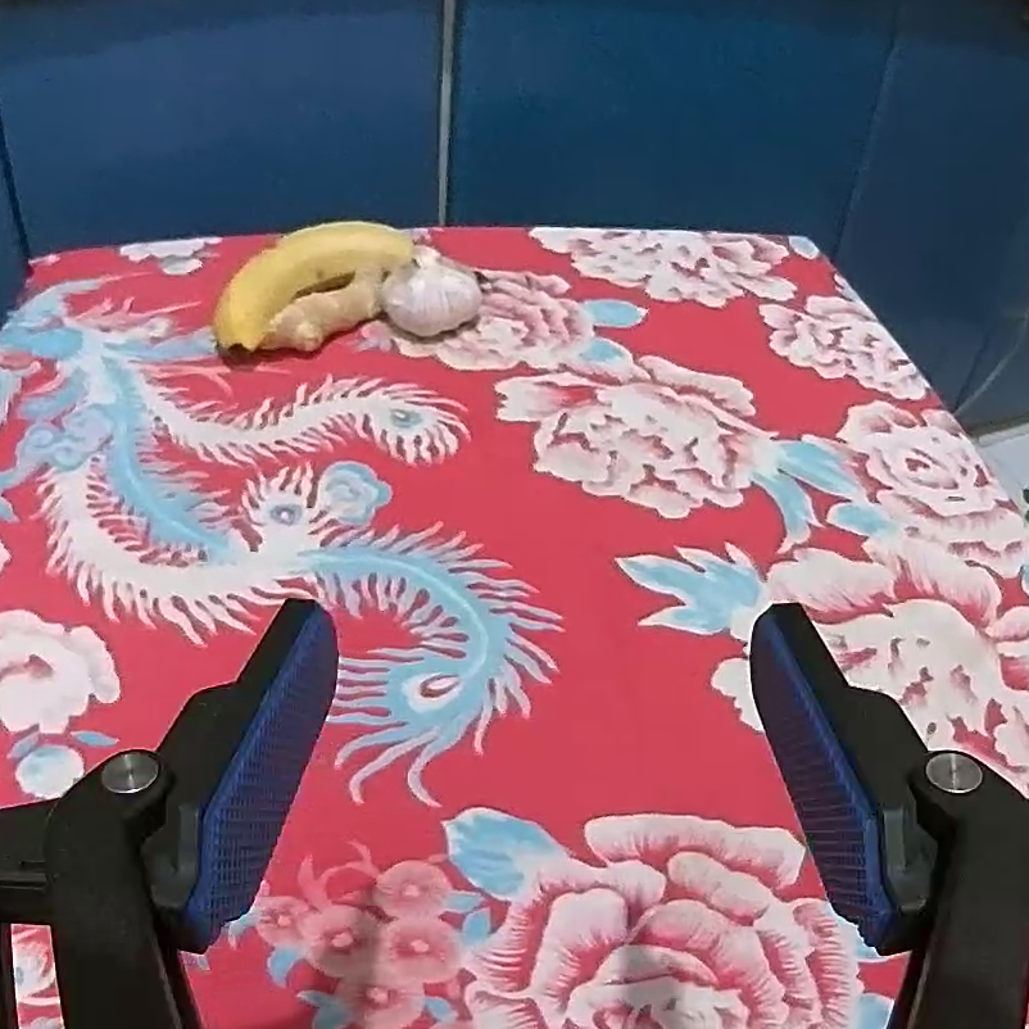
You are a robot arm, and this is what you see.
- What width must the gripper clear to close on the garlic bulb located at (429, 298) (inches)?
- About 1.9 inches, judging by the image.
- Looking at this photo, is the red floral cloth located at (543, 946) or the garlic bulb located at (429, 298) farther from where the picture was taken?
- The garlic bulb is further away.
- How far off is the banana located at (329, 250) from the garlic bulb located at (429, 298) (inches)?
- They're about 3.3 inches apart.
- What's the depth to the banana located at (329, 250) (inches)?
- It's roughly 17.7 inches from the lens.
